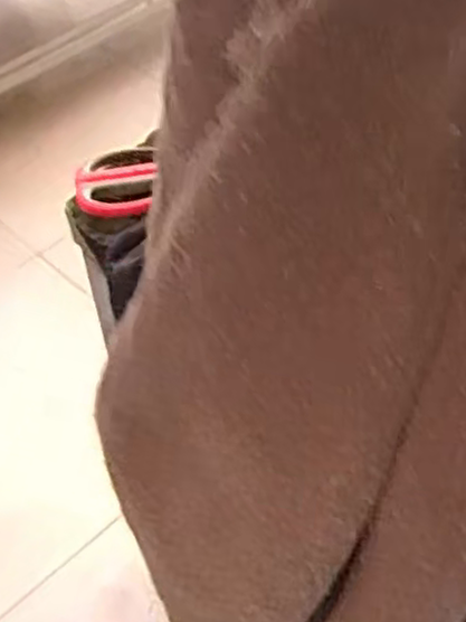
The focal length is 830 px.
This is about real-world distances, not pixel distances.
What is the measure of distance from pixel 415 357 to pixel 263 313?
3.5 centimetres

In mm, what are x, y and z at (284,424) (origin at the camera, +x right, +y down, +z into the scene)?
(13, 28, 202)

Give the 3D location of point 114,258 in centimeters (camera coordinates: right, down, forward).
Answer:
(-9.1, -4.0, 64.2)

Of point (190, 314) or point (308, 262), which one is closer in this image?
point (308, 262)

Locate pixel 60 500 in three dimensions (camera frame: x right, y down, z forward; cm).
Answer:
(-28.4, 31.3, 138.1)

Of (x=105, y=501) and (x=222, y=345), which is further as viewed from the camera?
(x=105, y=501)

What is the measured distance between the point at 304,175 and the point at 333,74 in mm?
22

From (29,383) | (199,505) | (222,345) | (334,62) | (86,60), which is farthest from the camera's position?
(86,60)

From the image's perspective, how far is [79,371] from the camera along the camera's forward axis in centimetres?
159.4

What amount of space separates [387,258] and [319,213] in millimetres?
17

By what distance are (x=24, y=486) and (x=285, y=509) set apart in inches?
49.58

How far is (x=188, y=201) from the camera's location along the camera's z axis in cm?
19.2

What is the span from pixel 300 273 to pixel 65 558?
4.015 feet

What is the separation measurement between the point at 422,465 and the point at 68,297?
5.115 feet

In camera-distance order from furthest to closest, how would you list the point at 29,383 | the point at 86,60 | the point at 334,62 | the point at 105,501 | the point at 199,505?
the point at 86,60, the point at 29,383, the point at 105,501, the point at 199,505, the point at 334,62

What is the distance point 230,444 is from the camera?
0.705 feet

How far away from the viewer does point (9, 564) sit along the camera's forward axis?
1291 mm

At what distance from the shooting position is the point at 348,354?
0.18 meters

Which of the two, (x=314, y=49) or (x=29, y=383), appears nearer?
(x=314, y=49)

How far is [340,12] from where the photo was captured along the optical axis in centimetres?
15.3

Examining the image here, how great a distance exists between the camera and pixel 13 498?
1373mm

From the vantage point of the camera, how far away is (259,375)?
0.649ft

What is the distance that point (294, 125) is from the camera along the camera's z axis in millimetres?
167
